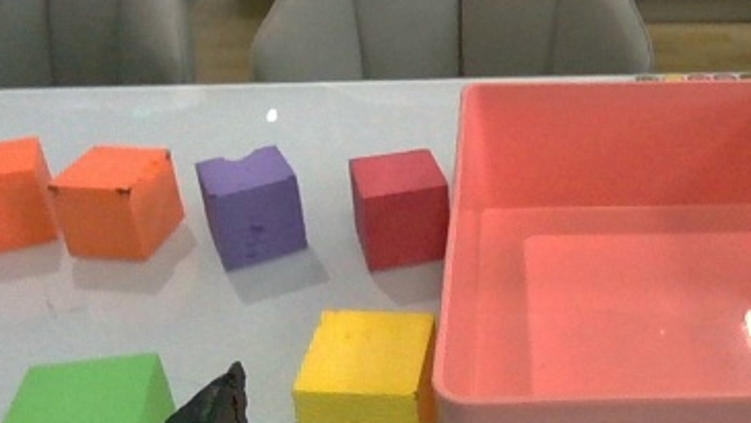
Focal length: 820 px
the purple cube near (252, 199) measured width ... 6.1 centimetres
Euclidean distance the pink bin near (698, 318) to the crimson cube near (399, 188) ... 21.1 centimetres
